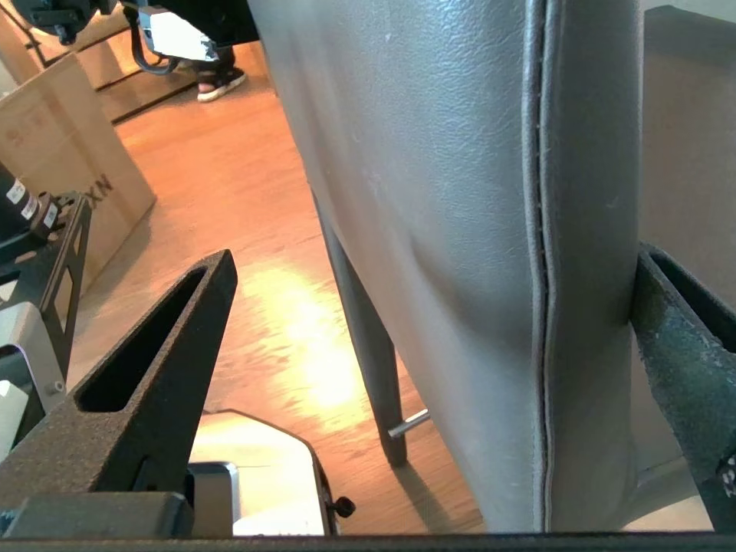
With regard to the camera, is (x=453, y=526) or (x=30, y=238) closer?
(x=30, y=238)

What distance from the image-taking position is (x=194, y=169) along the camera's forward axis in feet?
6.050

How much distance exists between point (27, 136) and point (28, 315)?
1.023 metres

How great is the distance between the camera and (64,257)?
0.528 m

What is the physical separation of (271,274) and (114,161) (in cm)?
67.7

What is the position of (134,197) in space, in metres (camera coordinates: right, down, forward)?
(-0.748, -0.253, 1.623)

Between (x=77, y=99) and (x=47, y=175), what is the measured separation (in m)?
0.239

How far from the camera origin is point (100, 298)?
1421 mm

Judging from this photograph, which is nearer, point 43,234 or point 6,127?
point 43,234

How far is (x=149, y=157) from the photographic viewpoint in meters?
2.035

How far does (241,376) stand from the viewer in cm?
105.8

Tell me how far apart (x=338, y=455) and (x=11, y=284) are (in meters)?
0.546

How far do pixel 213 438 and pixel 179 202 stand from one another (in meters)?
1.251

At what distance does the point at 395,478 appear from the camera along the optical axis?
78.9cm

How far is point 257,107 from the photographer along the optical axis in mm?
2089

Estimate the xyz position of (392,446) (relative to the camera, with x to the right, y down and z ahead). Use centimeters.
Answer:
(4.0, 26.8, 77.9)

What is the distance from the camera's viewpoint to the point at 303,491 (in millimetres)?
552

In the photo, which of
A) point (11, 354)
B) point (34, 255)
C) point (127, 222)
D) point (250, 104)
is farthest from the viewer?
point (250, 104)

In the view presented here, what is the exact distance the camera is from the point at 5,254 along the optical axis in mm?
533

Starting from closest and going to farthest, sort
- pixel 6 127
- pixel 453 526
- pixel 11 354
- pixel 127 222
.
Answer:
1. pixel 11 354
2. pixel 453 526
3. pixel 6 127
4. pixel 127 222

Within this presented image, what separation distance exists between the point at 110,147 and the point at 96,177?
10.7 centimetres

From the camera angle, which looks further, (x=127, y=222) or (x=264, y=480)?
(x=127, y=222)

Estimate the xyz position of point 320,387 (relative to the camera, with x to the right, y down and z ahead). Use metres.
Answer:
(-0.091, 0.217, 0.971)
